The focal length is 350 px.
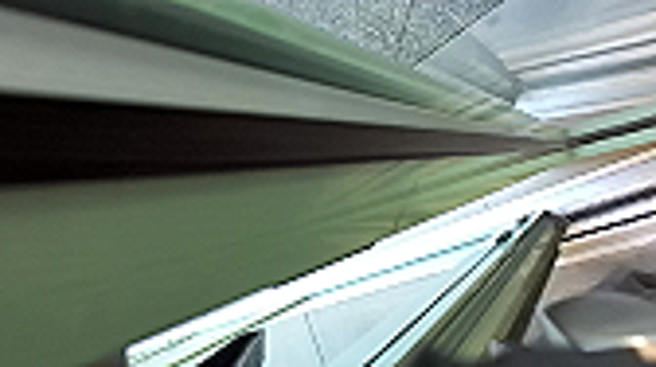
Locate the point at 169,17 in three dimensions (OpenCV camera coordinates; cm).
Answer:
(-6.3, -6.6, 14.0)

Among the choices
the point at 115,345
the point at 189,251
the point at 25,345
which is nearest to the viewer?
the point at 25,345

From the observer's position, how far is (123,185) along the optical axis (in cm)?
11.8

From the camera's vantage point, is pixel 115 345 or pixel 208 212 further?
pixel 208 212

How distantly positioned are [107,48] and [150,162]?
40 mm

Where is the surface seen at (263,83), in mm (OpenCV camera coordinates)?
(-29, -46, 164)

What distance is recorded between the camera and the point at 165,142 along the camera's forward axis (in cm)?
12.1

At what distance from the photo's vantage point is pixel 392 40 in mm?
1058

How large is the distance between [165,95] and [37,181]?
4.6 cm

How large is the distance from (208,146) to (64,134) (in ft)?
0.150

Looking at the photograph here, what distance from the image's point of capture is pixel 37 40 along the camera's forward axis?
0.100 m

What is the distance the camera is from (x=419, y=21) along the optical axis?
3.285 feet

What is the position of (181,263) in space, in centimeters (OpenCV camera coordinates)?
(-5.6, 3.1, 13.6)

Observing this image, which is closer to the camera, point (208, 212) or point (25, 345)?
point (25, 345)

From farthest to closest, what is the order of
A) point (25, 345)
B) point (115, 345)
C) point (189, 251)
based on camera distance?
point (189, 251)
point (115, 345)
point (25, 345)

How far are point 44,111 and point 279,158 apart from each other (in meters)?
0.087

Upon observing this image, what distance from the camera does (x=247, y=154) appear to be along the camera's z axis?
147mm

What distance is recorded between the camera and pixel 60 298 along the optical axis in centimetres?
10.3

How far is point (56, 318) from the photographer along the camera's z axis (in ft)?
0.334

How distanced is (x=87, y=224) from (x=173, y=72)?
0.061 metres

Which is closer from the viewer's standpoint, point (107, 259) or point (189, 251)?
point (107, 259)

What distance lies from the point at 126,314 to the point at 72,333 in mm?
15

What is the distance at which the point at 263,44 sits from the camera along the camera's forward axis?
0.180 meters
